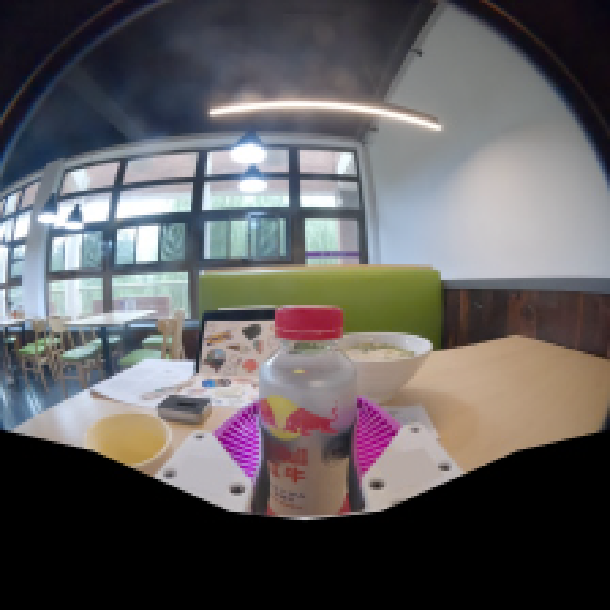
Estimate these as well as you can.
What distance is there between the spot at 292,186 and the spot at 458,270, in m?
Looks like 2.433 meters.
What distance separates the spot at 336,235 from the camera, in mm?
Estimated at 3296 millimeters.
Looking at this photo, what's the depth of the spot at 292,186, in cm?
It's 304.3 centimeters away.
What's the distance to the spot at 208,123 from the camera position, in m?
Close to 2.292 meters.
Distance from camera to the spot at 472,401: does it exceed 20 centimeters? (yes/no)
yes
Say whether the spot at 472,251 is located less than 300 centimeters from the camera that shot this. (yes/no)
yes
